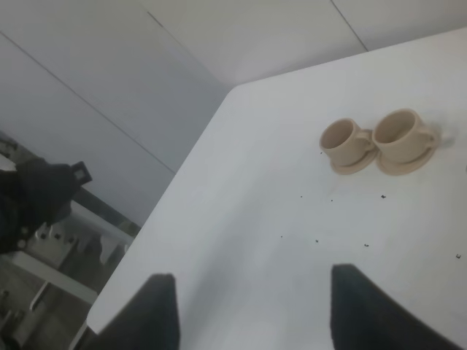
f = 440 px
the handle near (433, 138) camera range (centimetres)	50
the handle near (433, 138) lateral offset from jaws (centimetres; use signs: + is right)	23
